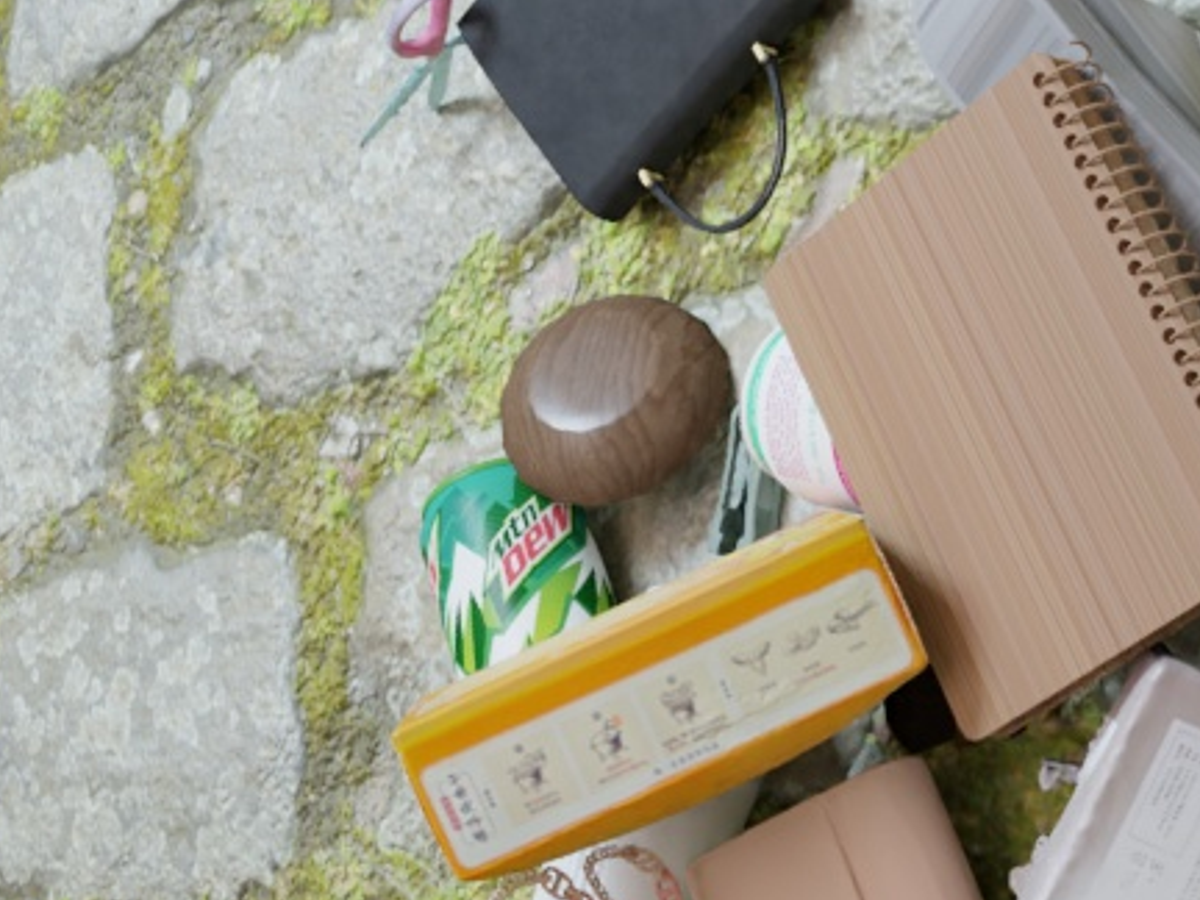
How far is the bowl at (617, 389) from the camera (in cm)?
121.4
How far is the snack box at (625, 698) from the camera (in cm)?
100.8
